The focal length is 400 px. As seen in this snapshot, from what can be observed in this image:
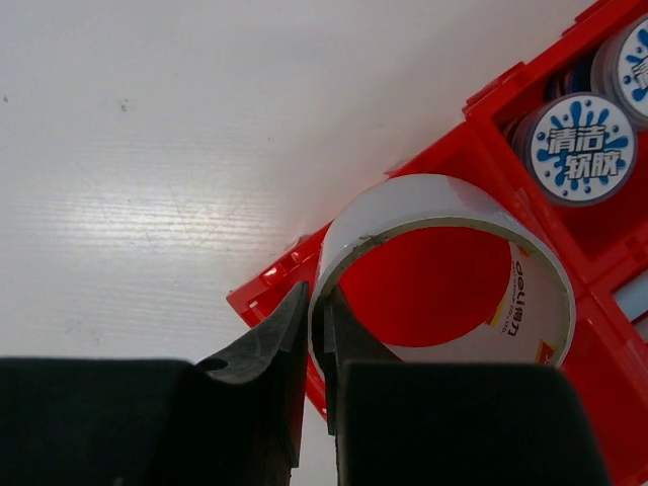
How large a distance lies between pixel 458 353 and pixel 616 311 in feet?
0.393

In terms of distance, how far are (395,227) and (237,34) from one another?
225 millimetres

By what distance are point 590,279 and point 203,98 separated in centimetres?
27.2

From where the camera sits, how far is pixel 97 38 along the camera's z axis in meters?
0.271

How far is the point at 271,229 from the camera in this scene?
29.0 cm

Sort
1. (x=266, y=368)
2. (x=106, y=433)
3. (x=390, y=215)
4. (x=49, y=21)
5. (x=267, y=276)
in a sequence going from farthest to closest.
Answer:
(x=49, y=21), (x=267, y=276), (x=390, y=215), (x=266, y=368), (x=106, y=433)

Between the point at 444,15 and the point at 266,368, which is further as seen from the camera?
the point at 444,15

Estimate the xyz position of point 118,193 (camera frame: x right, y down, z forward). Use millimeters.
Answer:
(-153, -33, 282)

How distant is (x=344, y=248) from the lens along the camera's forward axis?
4.90 inches

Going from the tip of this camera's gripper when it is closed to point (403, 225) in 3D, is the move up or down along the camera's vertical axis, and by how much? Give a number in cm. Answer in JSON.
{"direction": "up", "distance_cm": 2.3}

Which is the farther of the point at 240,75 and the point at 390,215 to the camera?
the point at 240,75

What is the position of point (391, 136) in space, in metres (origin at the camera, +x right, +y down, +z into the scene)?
(0.042, -0.075, 0.286)

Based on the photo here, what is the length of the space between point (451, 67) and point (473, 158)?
10.7 cm

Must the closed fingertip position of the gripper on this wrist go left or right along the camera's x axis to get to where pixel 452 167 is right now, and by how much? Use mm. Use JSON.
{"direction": "right", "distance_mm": 71}

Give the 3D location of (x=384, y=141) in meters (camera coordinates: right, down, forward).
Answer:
(0.037, -0.071, 0.287)

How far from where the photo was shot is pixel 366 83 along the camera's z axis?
0.282 meters

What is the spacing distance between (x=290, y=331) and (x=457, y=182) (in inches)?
3.57

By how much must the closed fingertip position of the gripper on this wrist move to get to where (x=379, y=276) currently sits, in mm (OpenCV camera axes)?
(34, 3, 95)

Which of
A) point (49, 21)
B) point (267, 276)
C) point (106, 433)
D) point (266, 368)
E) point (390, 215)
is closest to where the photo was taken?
point (106, 433)

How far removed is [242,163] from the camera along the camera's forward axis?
0.931 feet

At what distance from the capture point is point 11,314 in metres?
0.288

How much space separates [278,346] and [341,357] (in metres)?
0.015

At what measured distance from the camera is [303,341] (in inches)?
4.32

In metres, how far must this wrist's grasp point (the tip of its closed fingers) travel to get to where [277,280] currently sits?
0.075

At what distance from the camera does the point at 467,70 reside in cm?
28.4

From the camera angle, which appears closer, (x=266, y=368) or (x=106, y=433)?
(x=106, y=433)

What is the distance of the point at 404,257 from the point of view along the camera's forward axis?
0.798ft
